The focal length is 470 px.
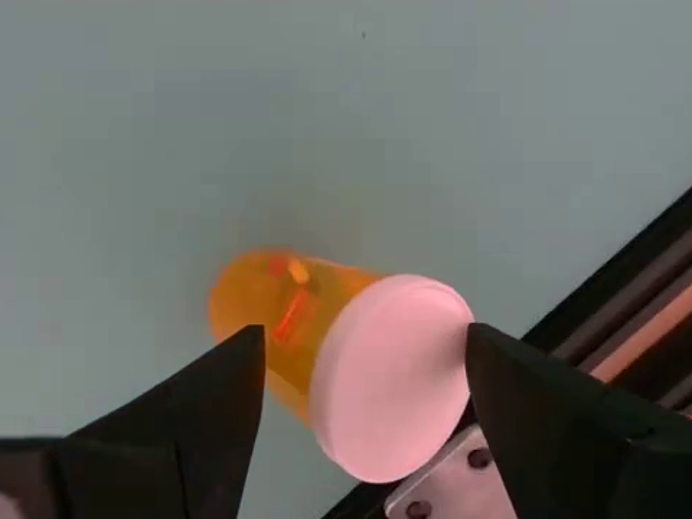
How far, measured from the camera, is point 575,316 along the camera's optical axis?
0.173m

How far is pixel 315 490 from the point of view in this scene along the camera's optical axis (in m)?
0.183

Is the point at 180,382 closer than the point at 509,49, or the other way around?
the point at 180,382

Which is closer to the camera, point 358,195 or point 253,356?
point 253,356

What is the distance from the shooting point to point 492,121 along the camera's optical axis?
0.148 metres

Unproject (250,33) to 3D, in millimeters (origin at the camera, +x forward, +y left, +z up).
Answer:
(127, 27, 62)

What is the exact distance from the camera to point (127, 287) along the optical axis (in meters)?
0.143

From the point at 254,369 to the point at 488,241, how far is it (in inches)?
3.95

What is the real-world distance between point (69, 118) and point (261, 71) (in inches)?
2.16

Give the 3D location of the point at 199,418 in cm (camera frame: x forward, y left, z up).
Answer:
(6.3, 2.0, -2.2)

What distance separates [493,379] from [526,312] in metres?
0.090

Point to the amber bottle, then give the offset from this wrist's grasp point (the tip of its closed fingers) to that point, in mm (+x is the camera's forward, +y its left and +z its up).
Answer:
(338, 353), offset (-15, 5, 0)

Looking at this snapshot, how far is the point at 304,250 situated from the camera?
0.491ft

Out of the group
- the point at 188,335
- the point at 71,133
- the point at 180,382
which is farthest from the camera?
the point at 188,335

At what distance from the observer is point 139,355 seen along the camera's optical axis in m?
0.151

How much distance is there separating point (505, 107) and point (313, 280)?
0.277 ft

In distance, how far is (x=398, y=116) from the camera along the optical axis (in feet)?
0.465

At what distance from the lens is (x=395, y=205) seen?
5.94 inches
